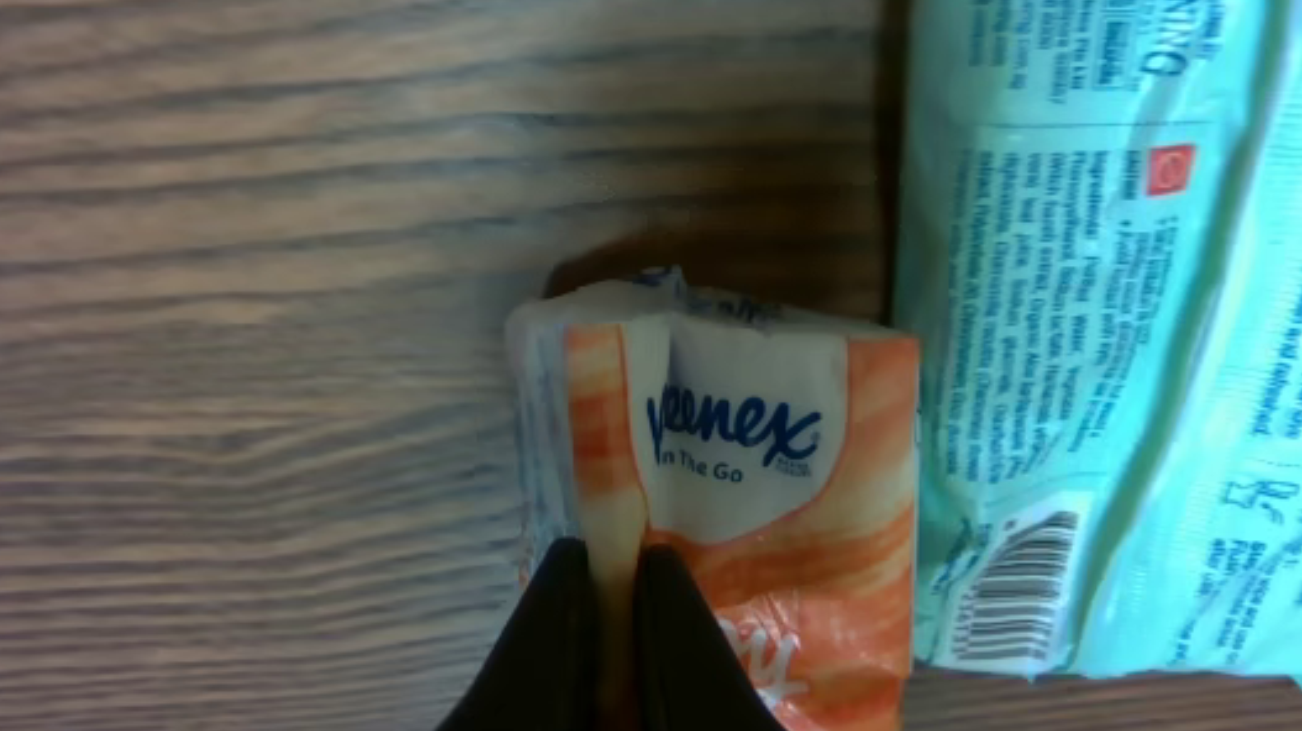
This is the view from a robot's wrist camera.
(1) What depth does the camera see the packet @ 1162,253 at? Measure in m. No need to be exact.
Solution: About 0.09m
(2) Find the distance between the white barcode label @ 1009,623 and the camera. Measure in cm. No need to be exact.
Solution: About 11cm
